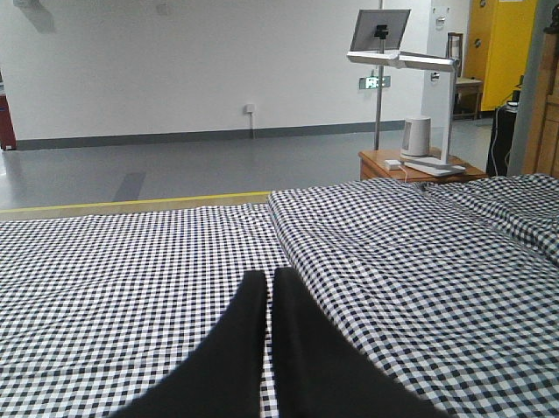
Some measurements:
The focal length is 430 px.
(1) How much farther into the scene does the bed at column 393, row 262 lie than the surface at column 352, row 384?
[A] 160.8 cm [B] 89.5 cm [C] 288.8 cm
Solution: B
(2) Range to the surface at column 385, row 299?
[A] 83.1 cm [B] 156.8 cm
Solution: A
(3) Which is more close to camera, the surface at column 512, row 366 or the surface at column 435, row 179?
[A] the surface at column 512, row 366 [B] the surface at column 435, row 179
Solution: A
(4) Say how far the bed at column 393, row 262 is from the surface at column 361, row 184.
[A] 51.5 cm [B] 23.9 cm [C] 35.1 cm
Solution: A
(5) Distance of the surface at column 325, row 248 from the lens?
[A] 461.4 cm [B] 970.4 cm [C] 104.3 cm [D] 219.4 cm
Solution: C
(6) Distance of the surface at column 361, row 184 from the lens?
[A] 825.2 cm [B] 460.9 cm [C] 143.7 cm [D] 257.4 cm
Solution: C
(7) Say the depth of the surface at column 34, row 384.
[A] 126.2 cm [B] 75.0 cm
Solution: B
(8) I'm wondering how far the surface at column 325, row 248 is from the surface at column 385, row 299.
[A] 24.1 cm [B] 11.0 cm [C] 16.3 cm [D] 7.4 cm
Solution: A
